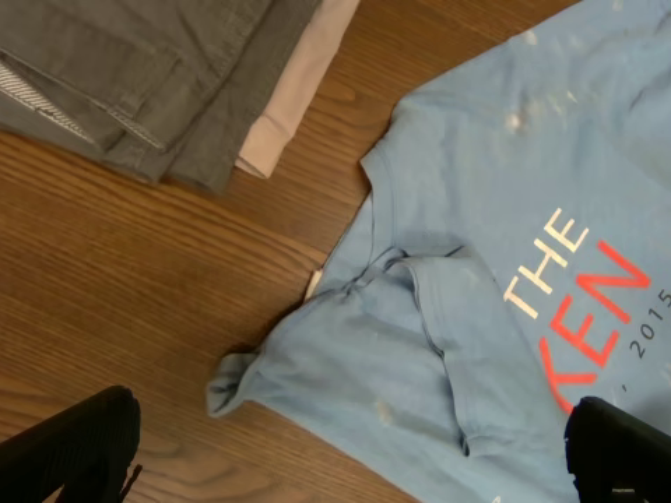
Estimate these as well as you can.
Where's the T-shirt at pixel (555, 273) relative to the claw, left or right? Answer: right
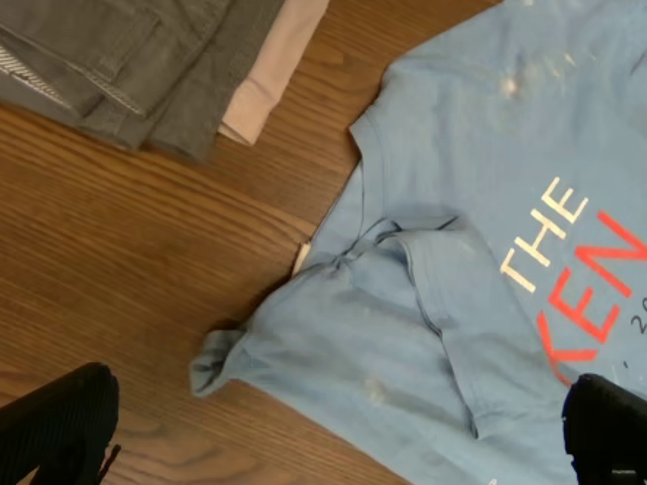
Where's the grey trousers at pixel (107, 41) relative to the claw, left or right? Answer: left
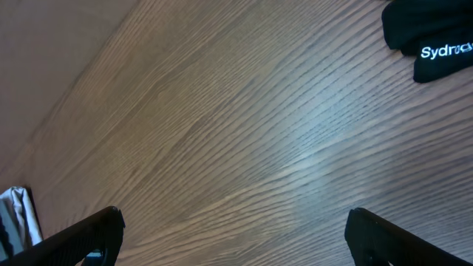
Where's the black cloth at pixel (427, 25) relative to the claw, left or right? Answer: right
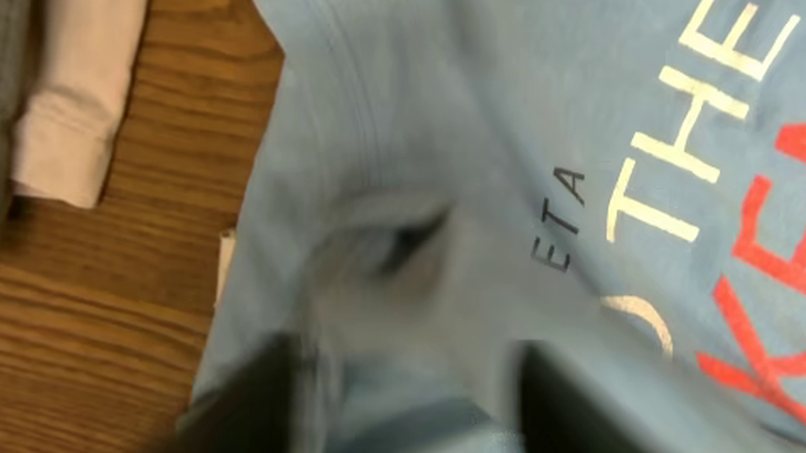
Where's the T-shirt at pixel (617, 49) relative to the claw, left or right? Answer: right
